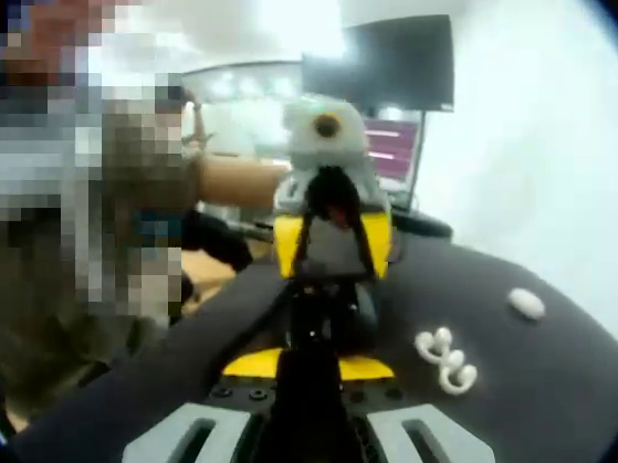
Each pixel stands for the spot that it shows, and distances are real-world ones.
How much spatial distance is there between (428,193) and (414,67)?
1.39 metres

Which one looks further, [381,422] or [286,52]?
[286,52]

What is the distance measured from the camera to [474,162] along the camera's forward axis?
987mm

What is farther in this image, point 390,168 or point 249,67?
point 249,67

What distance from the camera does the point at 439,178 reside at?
59.76 inches

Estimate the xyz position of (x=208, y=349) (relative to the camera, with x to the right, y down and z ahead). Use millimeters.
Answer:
(-58, 67, 113)

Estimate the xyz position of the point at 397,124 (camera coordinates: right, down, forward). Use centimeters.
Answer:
(29.5, -36.5, 69.1)

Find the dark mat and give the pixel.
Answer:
[574,388]

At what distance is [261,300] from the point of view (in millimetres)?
179

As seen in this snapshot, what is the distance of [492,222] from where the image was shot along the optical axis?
78.8cm

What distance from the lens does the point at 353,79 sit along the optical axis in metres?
0.71

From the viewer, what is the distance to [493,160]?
0.80m

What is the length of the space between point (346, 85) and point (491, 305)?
2.700ft

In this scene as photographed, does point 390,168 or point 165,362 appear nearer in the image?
point 165,362

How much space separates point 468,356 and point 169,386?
195 mm

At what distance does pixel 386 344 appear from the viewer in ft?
0.47

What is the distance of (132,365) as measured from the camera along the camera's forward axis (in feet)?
0.27

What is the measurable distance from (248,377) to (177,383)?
1.81 inches
